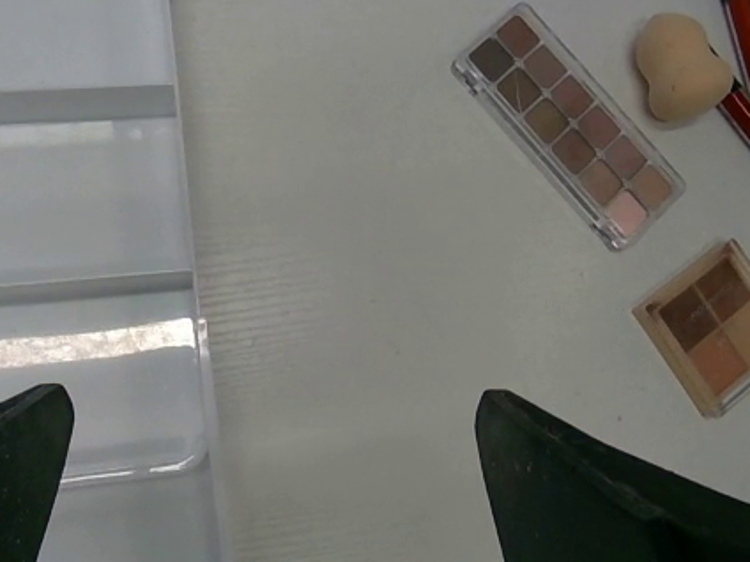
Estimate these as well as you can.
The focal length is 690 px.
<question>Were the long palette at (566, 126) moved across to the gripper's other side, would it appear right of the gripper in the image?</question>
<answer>no</answer>
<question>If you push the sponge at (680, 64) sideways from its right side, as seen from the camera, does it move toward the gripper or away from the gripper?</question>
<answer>toward the gripper</answer>
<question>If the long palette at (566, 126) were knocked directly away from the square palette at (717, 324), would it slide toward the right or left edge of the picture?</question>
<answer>left</answer>
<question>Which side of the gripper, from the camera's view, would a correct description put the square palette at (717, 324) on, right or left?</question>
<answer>right</answer>
